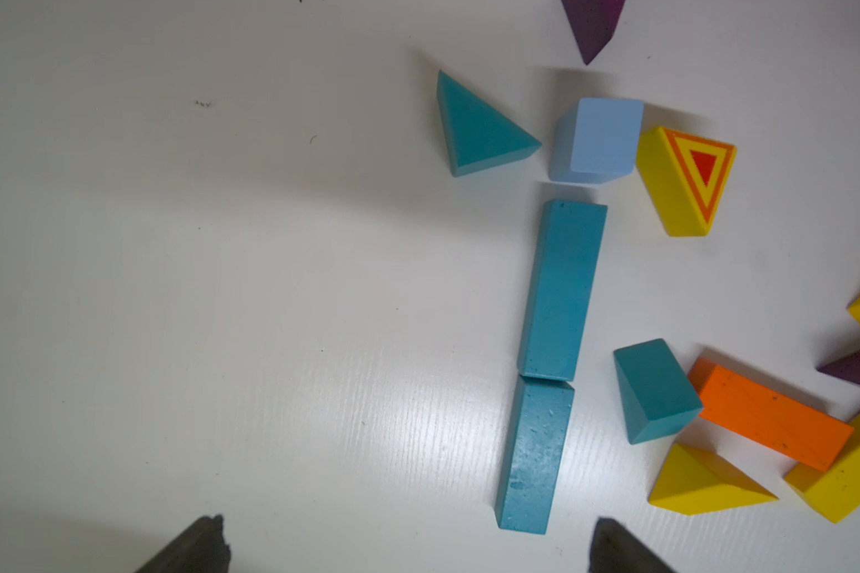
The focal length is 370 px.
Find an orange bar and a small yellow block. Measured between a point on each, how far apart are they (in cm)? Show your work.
Orange bar: at (747, 407), depth ≈ 20.8 cm
Small yellow block: at (703, 484), depth ≈ 20.1 cm
Gap across the image ≈ 4.8 cm
Depth gap = 20.8 − 20.1 = 0.7 cm
Straight-line distance = √(gap across the image² + depth gap²) = √(4.8² + 0.7²) = 4.9 cm
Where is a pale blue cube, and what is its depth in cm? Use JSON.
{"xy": [599, 129], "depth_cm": 17.0}
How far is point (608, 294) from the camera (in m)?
0.21
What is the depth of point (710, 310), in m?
0.21
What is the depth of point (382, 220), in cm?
21.0
